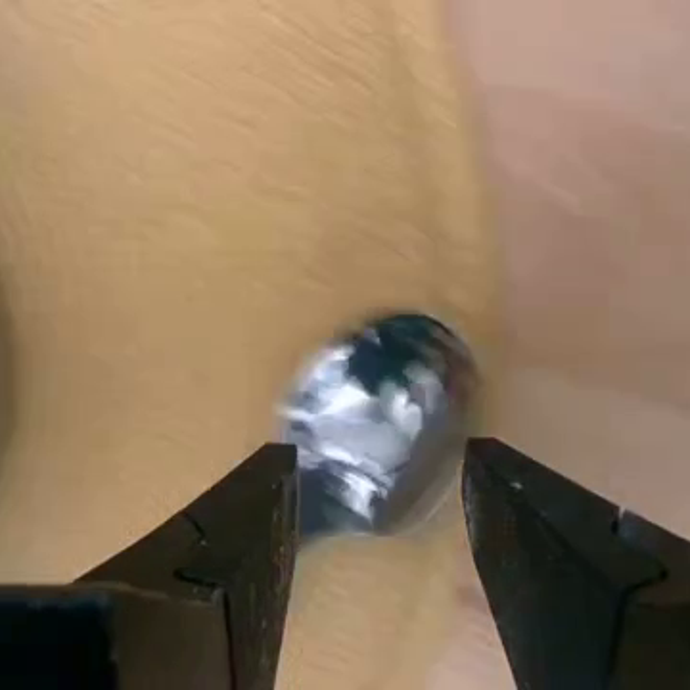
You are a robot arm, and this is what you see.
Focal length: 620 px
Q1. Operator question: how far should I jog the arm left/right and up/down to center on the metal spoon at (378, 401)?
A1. 0.1 cm left; 0.4 cm up

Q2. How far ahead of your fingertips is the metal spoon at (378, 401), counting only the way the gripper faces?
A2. 1.3 cm

